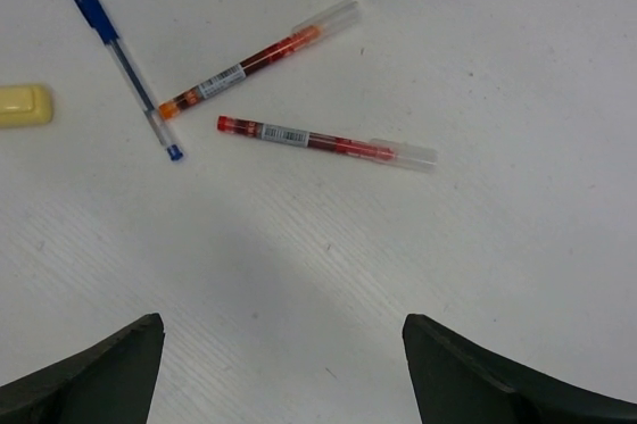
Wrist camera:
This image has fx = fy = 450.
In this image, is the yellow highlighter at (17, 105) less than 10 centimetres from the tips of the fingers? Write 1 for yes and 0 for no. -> 0
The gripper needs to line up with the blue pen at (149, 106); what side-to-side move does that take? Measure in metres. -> 0.084 to the left
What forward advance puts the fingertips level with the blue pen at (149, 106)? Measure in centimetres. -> 17.7
